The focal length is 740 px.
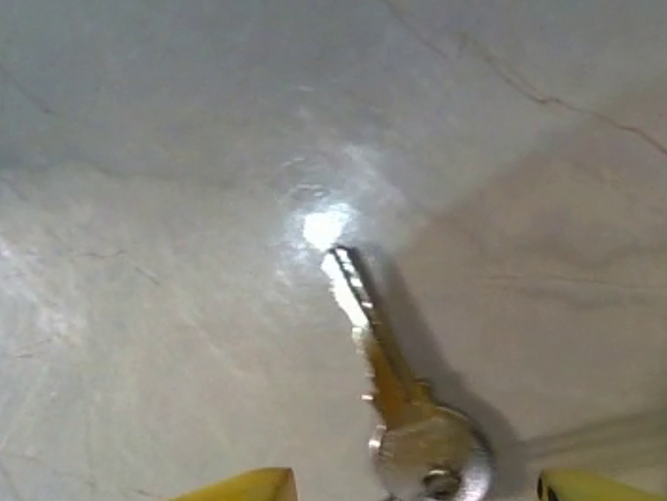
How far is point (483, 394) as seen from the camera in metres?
0.10

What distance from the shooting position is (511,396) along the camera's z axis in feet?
0.32

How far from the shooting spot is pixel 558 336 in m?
0.09

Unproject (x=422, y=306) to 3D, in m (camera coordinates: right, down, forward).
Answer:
(0.012, 0.007, 0.097)

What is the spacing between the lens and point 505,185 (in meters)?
0.09

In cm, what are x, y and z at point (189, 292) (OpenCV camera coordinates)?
(-2.1, 0.6, 11.2)

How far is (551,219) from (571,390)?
23 mm

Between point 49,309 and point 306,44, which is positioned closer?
point 306,44

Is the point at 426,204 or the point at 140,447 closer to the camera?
the point at 426,204

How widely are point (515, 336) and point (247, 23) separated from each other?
0.05m

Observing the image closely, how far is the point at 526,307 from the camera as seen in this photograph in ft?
0.30

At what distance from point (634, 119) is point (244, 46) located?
49 mm

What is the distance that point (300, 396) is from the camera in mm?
110

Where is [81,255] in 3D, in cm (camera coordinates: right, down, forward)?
(-3.9, 0.1, 11.9)

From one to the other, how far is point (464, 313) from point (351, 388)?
2.1 cm

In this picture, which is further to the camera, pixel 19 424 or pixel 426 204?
pixel 19 424

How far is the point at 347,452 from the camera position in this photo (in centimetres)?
11.0

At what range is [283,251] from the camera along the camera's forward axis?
10.3 centimetres

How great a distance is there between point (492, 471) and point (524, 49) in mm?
57

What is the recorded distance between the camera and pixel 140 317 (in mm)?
118
